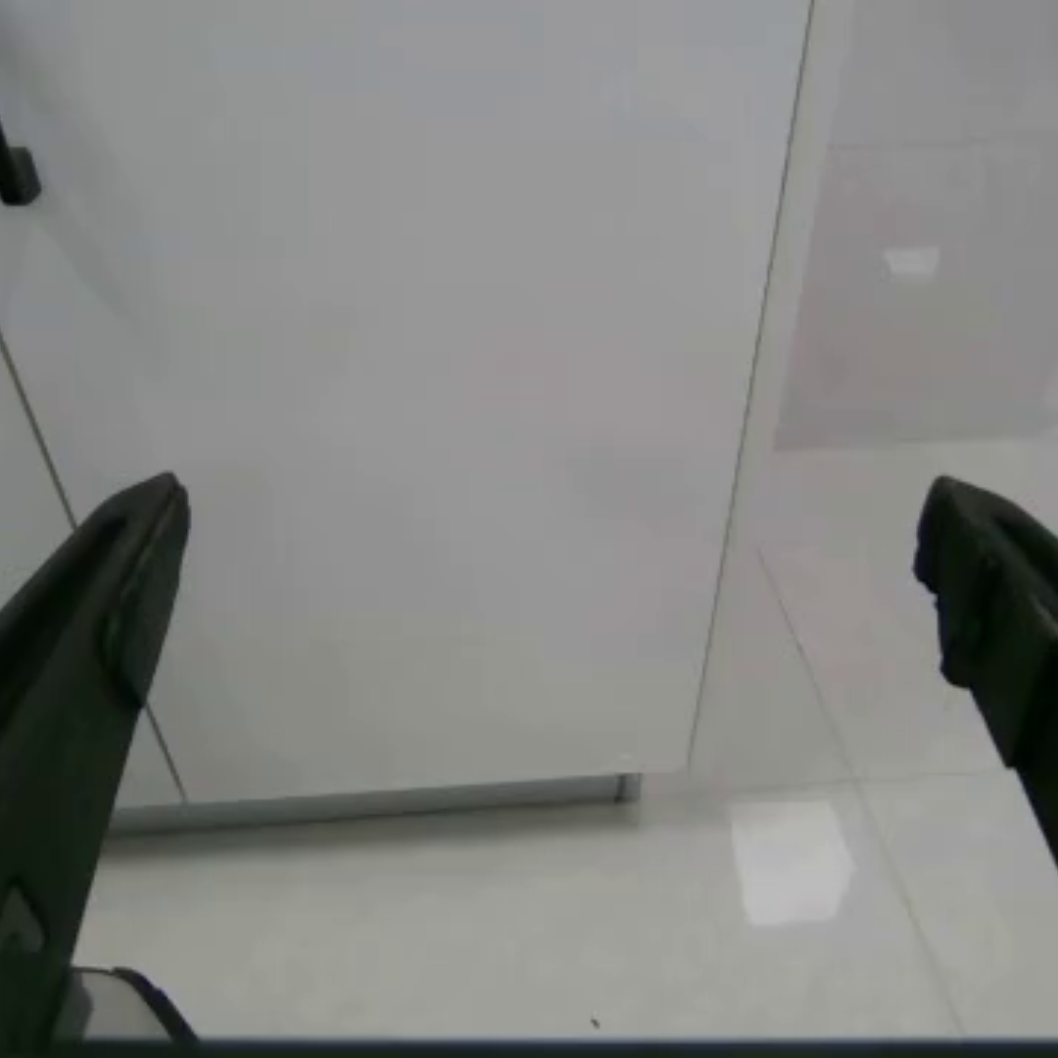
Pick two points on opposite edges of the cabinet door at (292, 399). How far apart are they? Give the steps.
Real size ≈ 37.1 cm
Edge pixels: (30, 399), (742, 399)
Apparent size = 742 - 30 = 712 px
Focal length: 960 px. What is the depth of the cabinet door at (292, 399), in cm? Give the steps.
Depth = focal length · real size / apparent size = 960 · 37.1 / 712 = 50.0 cm
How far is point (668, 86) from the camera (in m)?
0.406
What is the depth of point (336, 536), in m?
0.564
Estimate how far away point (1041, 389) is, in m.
1.230
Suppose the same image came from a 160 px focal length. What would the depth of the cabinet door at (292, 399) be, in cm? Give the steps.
Depth = focal length · real size / apparent size = 160 · 37.1 / 712 = 8.3 cm
